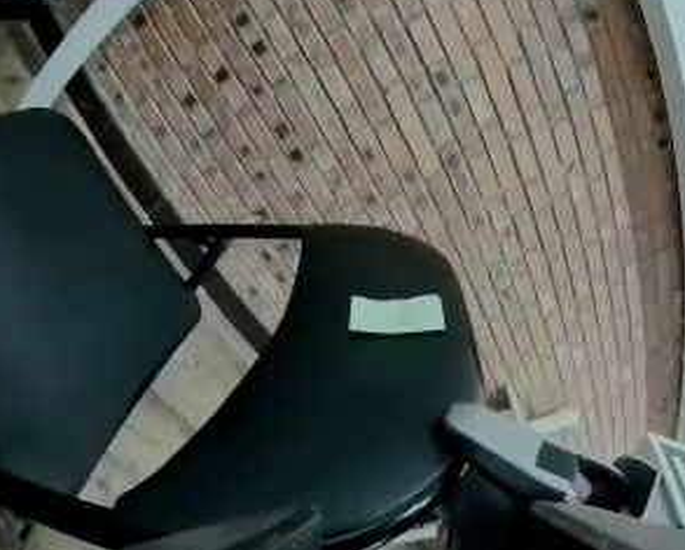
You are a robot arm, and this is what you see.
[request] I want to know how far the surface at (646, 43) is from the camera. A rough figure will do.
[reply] ~24 in
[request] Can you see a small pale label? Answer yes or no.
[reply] yes
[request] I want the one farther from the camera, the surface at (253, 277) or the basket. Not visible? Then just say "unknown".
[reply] unknown
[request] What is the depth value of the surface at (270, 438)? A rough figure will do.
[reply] ~7 in
